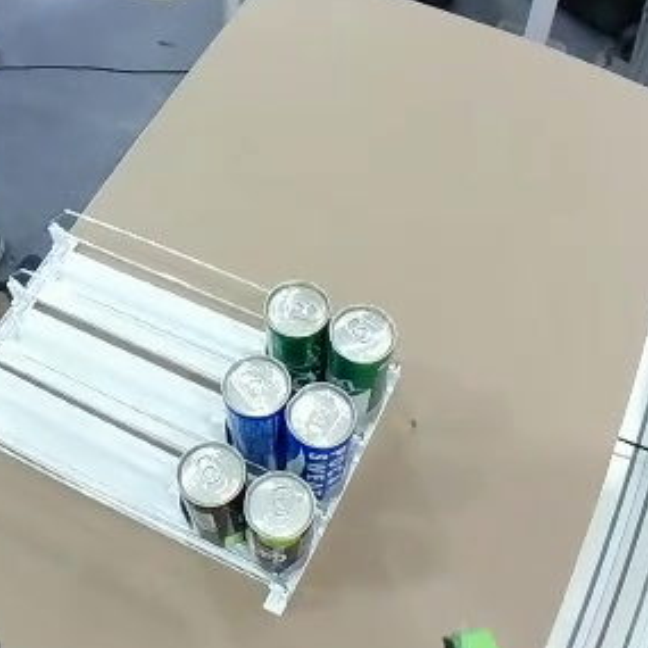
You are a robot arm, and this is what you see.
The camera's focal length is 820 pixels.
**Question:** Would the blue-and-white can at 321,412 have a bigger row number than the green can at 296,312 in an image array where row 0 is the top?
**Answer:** Yes

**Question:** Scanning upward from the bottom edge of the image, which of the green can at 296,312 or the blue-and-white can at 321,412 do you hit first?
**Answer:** The blue-and-white can

